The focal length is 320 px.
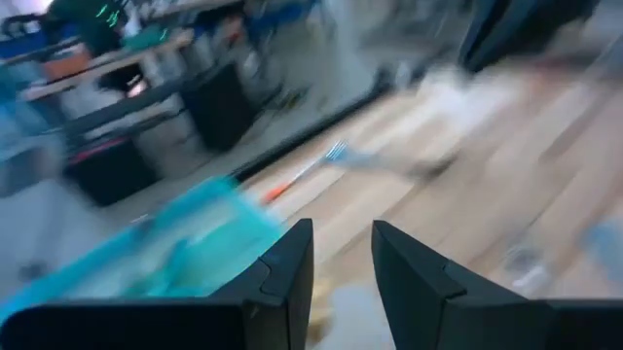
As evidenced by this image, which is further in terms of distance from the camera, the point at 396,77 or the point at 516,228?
the point at 396,77

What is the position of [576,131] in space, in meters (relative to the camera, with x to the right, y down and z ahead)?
(0.364, -0.064, 0.433)

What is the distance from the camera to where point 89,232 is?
2.06 meters

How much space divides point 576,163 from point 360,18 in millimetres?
4804

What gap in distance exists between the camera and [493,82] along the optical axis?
612mm

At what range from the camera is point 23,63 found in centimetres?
231.9

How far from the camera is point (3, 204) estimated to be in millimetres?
2674

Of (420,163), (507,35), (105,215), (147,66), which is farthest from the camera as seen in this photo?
(147,66)

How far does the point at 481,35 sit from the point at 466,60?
0.02 metres

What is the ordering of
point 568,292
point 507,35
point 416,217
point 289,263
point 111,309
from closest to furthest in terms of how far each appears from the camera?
point 111,309 → point 289,263 → point 507,35 → point 568,292 → point 416,217

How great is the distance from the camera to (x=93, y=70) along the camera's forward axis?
232.1 centimetres

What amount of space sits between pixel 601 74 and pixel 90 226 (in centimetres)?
260.8

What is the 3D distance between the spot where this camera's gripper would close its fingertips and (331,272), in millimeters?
238

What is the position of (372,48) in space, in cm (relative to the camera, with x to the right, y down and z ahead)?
(74.2, -166.3, 401.7)

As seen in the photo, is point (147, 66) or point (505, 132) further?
point (147, 66)

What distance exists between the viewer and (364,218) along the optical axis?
0.39 metres

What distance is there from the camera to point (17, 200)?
2671 millimetres

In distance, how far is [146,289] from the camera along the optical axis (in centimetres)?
35.6

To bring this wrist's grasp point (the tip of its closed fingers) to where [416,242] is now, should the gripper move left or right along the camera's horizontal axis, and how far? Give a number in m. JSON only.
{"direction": "right", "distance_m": 0.018}

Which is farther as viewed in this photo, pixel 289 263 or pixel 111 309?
pixel 289 263

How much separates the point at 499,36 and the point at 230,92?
2.56 meters

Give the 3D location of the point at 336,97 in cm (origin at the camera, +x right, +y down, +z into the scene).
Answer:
(20.8, -76.2, 298.7)

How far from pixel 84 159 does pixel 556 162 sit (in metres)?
2.52

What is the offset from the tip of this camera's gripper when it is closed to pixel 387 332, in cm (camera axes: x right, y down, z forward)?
(5.3, 11.4, 15.9)

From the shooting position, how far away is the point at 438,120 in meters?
0.54

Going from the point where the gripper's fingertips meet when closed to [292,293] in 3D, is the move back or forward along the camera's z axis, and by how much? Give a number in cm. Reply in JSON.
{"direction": "back", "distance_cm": 4.7}

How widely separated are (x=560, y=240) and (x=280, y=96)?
10.328 feet
